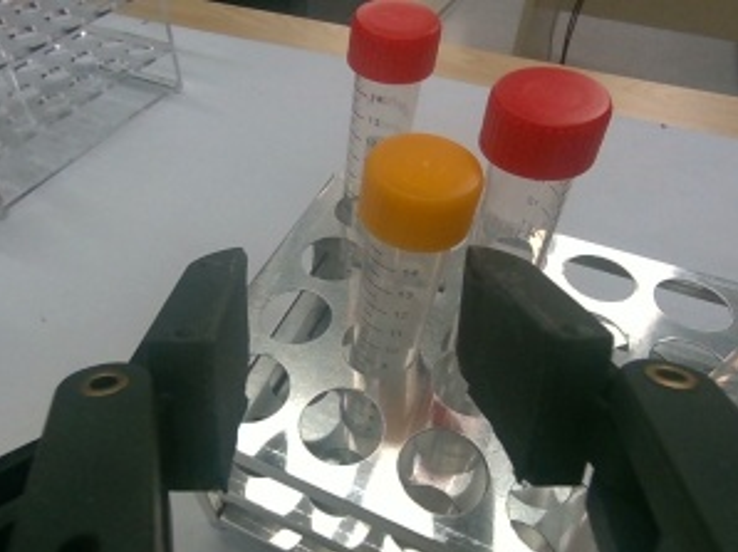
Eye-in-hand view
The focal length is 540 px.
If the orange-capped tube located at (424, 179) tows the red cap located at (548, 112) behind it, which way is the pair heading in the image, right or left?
left

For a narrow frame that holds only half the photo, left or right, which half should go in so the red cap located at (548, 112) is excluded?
left

